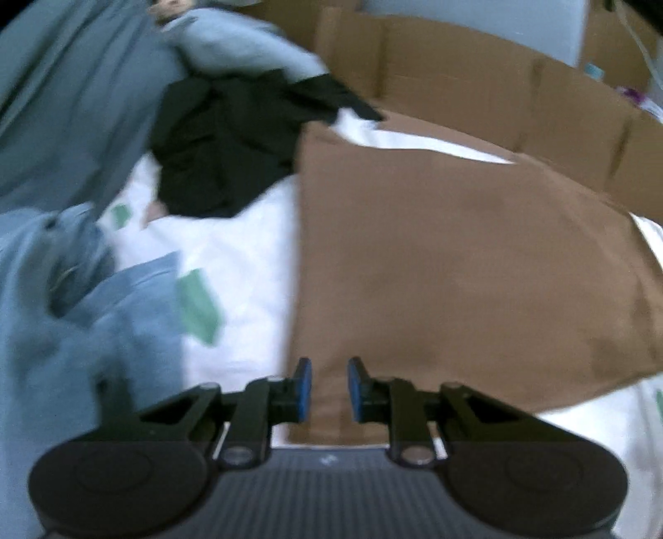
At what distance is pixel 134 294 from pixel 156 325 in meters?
0.04

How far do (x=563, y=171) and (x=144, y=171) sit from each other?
0.72 metres

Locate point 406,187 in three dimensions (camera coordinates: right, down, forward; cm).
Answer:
(9.0, -11.7, 32.7)

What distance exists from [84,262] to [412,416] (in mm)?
325

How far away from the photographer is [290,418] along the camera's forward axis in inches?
3.56

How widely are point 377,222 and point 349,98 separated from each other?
335 mm

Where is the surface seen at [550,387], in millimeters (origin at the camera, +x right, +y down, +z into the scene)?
(193, 86, 202)

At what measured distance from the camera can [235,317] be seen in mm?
246

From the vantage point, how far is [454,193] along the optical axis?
330 mm

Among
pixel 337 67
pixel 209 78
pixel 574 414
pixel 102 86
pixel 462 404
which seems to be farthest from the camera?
pixel 337 67

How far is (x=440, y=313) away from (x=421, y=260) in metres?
0.06

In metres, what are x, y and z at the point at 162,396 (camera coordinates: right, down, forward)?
(-0.129, 0.083, 0.201)

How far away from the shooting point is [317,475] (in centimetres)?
5.1

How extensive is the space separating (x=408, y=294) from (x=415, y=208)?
11.1cm

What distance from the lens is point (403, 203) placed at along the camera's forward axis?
1.030 ft

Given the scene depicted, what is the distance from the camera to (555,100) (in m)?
0.34

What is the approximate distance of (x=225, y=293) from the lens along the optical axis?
260 mm

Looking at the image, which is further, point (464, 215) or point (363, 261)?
point (464, 215)

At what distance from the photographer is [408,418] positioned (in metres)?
0.07

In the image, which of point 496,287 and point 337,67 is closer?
point 496,287

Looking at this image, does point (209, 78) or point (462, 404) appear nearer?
point (462, 404)

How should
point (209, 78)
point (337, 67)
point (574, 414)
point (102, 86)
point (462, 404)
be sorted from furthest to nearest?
1. point (337, 67)
2. point (209, 78)
3. point (102, 86)
4. point (574, 414)
5. point (462, 404)

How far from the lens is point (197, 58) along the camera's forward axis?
315 mm
